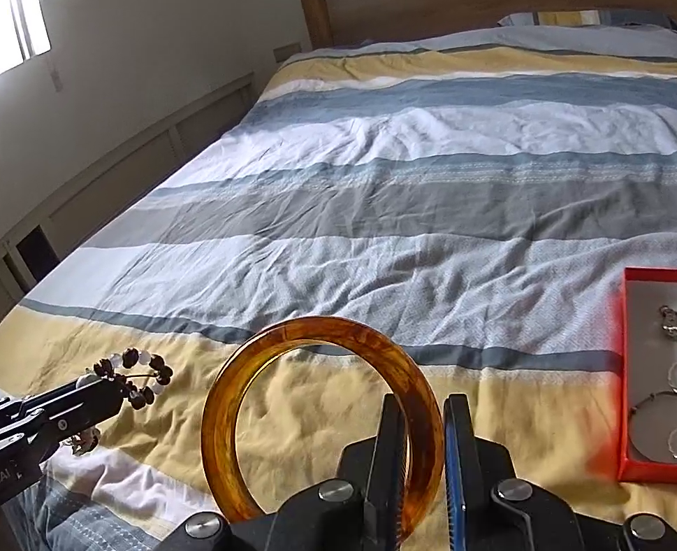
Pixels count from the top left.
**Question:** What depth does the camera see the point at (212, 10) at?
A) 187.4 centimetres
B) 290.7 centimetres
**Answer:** A) 187.4 centimetres

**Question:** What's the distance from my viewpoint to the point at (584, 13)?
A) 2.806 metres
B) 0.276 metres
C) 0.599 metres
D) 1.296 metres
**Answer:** D) 1.296 metres

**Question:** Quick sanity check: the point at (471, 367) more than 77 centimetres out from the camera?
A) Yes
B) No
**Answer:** B) No

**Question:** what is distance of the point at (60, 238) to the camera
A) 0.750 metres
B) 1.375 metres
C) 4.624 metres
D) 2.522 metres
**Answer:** B) 1.375 metres

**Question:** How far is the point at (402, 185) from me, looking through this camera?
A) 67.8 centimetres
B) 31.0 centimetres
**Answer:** A) 67.8 centimetres

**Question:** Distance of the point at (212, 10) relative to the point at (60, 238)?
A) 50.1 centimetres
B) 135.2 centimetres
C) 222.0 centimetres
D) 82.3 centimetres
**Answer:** B) 135.2 centimetres

